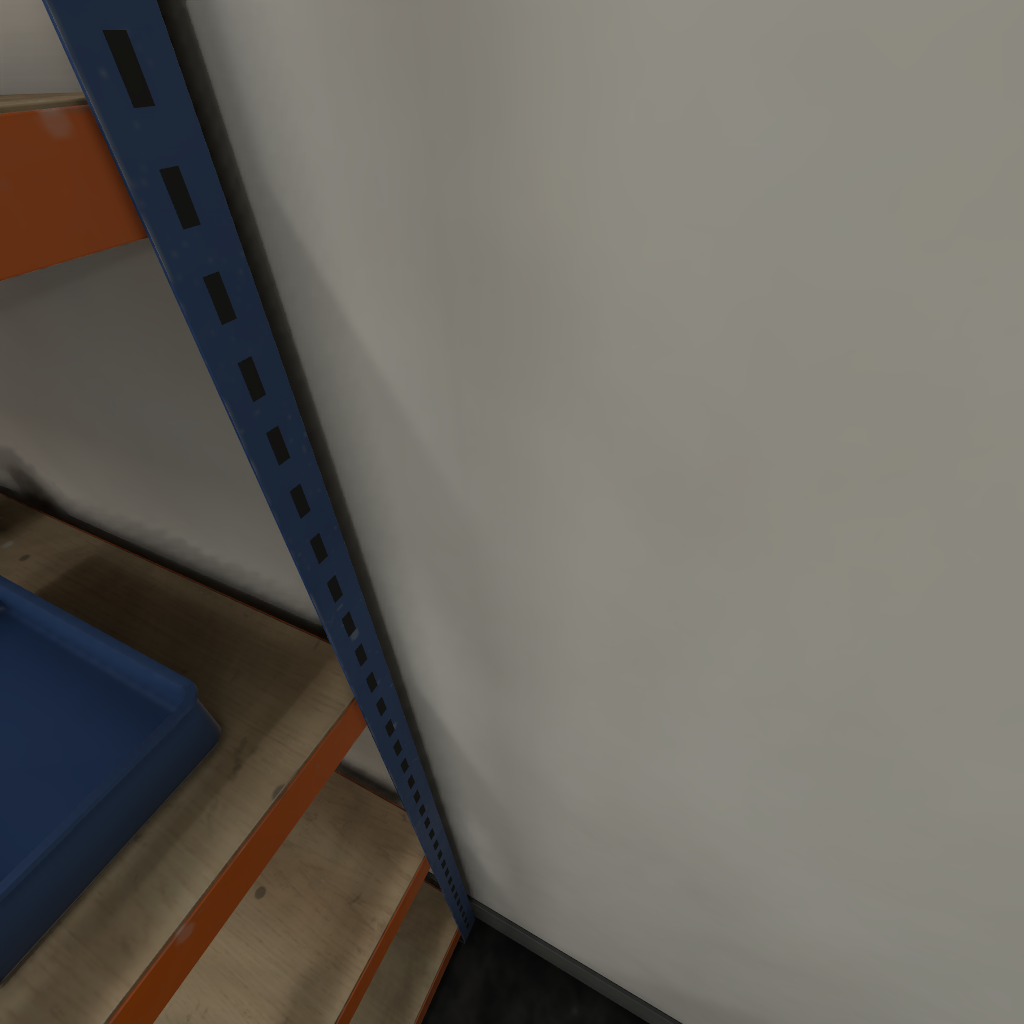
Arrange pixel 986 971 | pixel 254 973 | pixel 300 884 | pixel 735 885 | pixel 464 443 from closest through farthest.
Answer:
pixel 464 443, pixel 986 971, pixel 735 885, pixel 254 973, pixel 300 884

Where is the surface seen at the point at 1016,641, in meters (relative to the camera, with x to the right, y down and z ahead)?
(0.186, 0.048, 0.197)

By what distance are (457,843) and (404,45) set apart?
85.3 centimetres

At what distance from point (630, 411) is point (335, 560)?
223mm

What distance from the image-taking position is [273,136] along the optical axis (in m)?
0.207

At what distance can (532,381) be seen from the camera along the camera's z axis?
0.223 meters

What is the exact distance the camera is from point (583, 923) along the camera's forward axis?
71.5cm

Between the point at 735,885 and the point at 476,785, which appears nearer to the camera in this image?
the point at 735,885

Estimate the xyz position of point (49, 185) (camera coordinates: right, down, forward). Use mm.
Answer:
(-148, -105, 171)

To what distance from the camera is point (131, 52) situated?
0.179 m

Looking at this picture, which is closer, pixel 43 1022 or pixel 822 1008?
pixel 43 1022

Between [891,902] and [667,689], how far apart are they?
21.5 cm

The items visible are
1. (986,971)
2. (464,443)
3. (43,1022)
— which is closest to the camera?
(464,443)

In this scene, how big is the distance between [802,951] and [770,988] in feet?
0.478

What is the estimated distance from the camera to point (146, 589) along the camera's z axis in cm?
51.7

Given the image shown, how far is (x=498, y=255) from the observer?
0.196 m

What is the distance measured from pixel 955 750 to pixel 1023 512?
13.6 cm

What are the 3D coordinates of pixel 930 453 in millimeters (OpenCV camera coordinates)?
(134, -19, 171)

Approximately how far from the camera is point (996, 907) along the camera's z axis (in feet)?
0.980

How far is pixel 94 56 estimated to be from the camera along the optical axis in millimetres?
171

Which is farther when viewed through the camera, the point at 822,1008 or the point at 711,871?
the point at 822,1008

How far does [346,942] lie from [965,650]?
68.9cm

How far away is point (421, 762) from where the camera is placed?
1.981 feet
